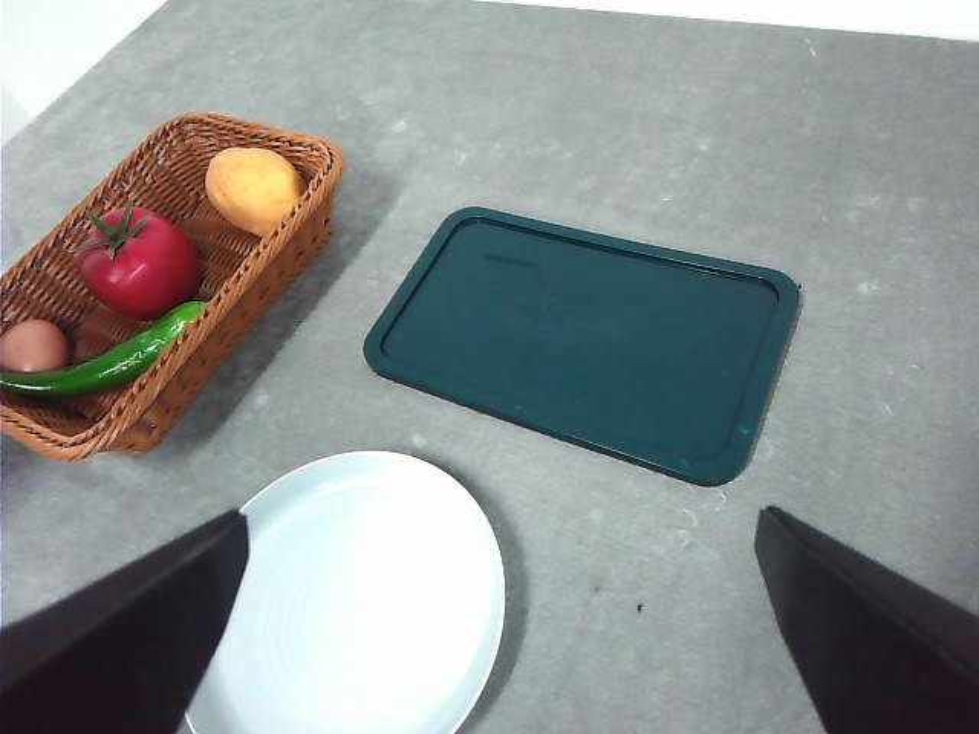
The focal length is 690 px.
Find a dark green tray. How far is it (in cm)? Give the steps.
Location: (630, 350)
Opposite edges: (411, 270), (772, 388)
Span in pixels = √((772 - 411)² + (388 - 270)²) = 380 px
Physical span ≈ 26.5 cm
Depth = focal length × physical span / span in pixels = 690 × 26.5 / 380 = 48.1 cm
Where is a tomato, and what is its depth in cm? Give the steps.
Location: (141, 263)
Opposite edges: (119, 313), (158, 215)
Span in pixels = √((158 - 119)² + (313 - 215)²) = 105 px
Physical span ≈ 7.8 cm
Depth = focal length × physical span / span in pixels = 690 × 7.8 / 105 = 51.3 cm
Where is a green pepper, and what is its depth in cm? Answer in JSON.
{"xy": [130, 358], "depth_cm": 47.6}
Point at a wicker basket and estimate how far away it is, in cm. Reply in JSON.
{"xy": [250, 268], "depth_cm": 47.2}
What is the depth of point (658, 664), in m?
0.35
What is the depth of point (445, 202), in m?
0.56
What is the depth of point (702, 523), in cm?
38.5
